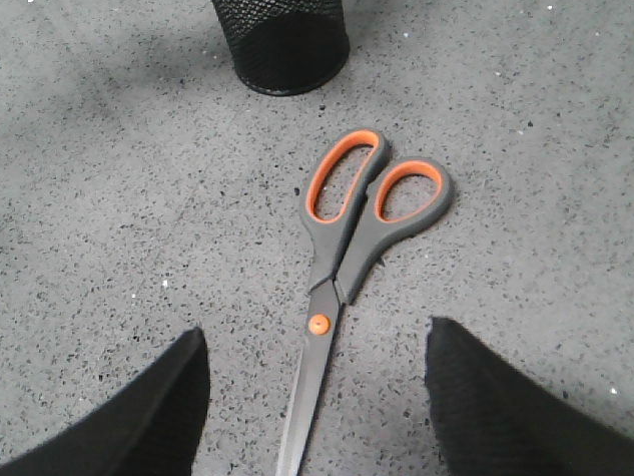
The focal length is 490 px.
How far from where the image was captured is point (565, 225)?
0.813ft

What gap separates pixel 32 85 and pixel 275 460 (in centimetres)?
33.4

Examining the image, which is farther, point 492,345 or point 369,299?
point 369,299

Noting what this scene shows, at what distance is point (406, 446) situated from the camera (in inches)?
8.30

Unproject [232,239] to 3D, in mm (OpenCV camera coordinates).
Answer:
(-48, 1, 278)

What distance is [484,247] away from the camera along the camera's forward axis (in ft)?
0.818

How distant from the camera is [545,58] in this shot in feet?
1.005

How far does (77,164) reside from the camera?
327 mm

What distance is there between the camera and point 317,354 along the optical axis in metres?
0.232

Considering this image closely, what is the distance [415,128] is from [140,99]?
0.195 metres

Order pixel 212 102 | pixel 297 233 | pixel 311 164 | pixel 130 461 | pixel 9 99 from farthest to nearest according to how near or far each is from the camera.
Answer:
pixel 9 99, pixel 212 102, pixel 311 164, pixel 297 233, pixel 130 461

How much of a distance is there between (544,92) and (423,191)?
3.96 inches

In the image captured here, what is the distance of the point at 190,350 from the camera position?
0.329 feet

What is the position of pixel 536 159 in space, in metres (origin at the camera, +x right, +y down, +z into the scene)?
(0.121, -0.043, 0.270)

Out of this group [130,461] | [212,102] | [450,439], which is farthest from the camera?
[212,102]

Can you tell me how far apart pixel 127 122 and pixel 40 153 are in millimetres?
62

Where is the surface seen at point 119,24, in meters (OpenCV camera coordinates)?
(-0.161, -0.174, 0.400)

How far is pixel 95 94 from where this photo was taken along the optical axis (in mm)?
361

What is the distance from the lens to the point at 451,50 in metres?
0.324

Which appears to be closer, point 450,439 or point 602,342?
point 450,439

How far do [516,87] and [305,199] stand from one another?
14.8 centimetres

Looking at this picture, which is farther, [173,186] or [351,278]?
[173,186]

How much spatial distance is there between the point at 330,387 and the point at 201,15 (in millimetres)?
309
